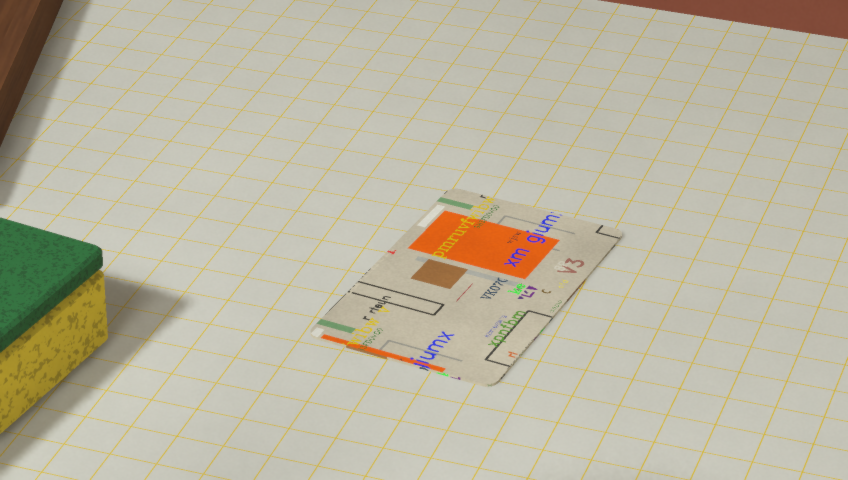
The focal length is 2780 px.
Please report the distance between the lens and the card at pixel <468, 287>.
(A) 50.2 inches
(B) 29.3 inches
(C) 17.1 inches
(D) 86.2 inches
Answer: (B) 29.3 inches
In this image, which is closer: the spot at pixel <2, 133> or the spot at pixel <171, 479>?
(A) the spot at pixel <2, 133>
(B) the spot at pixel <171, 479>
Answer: (B) the spot at pixel <171, 479>
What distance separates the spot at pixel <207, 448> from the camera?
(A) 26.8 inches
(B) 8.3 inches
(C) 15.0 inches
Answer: (A) 26.8 inches
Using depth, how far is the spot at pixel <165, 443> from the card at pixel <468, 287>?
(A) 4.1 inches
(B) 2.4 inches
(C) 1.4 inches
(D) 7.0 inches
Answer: (A) 4.1 inches
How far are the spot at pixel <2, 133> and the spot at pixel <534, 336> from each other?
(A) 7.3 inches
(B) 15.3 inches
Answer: (A) 7.3 inches
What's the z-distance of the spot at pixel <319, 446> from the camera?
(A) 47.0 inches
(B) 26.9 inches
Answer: (B) 26.9 inches
